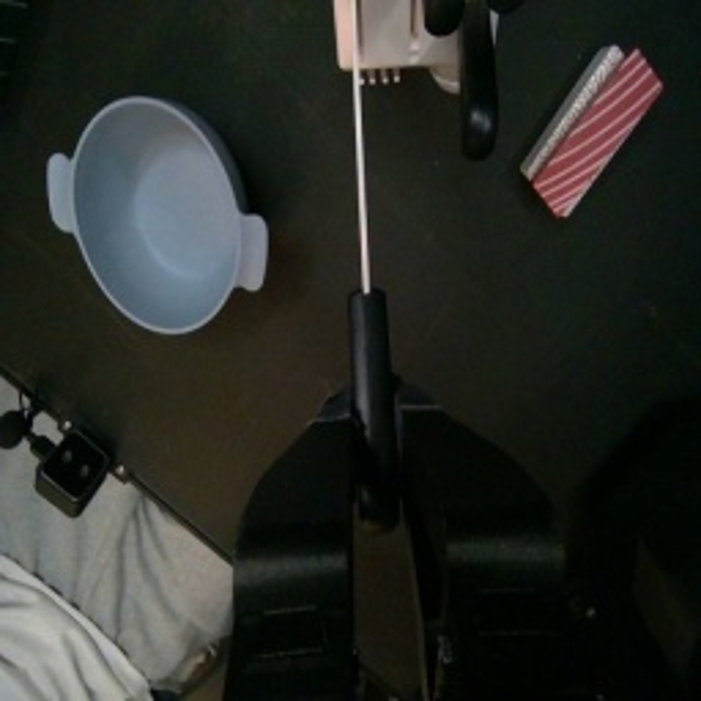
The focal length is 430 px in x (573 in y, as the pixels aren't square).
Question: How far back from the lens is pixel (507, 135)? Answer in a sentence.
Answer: Pixel (507, 135) appears at a camera distance of 303 millimetres.

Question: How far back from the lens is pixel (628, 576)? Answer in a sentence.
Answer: Pixel (628, 576) appears at a camera distance of 366 millimetres.

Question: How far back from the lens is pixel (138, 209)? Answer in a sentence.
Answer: Pixel (138, 209) appears at a camera distance of 350 millimetres.

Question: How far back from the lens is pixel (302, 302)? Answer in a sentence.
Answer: Pixel (302, 302) appears at a camera distance of 364 millimetres.

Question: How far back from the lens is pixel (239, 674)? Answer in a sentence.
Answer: Pixel (239, 674) appears at a camera distance of 65 millimetres.

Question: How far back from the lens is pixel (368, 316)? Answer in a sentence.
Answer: Pixel (368, 316) appears at a camera distance of 125 millimetres.

